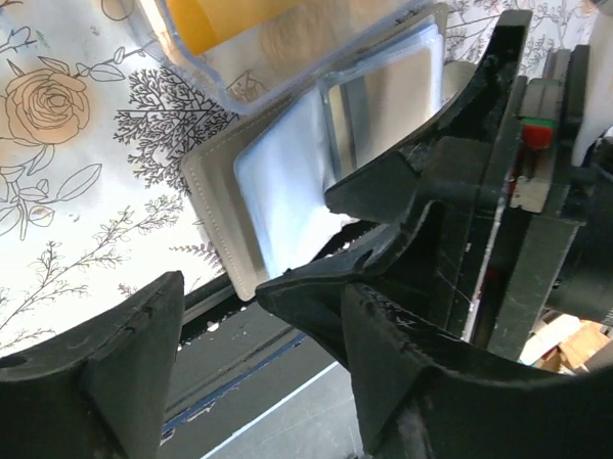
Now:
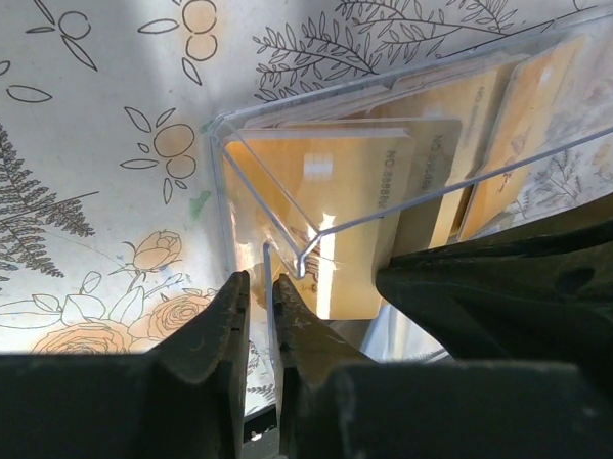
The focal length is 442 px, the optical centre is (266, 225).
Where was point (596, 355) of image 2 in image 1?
moved
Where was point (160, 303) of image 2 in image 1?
[12, 77]
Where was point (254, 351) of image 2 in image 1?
[176, 182]
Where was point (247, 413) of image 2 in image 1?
[189, 289]
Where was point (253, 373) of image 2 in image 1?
[180, 221]
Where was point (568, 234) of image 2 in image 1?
moved
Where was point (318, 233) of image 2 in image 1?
out of view
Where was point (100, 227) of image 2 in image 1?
out of view
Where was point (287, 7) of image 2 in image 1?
out of view
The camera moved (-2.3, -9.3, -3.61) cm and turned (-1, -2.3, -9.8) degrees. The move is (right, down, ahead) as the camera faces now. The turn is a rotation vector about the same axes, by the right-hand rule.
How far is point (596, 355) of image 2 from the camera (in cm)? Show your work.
Match in image 1: it moved, so can't triangulate
Depth by eye ≈ 9.4 cm
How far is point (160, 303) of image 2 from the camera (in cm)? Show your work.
Match in image 1: (12, 77)
Lens distortion: small
Without the rotation = (12, 77) rotated by (1, 2.3, 9.8) degrees = (62, 32)
Shift in y = 32 − 303 = -271 px
Pixels from centre = 32 − 225 = -193 px
Depth = (focal length × move down − pixels from centre × move ahead) / shift = (442 × (-9.3) − (-193) × (-3.61)) / (-271) = (-4110.6 − 696.73) / (-271) = -4807.33 / (-271) = 17.7 cm
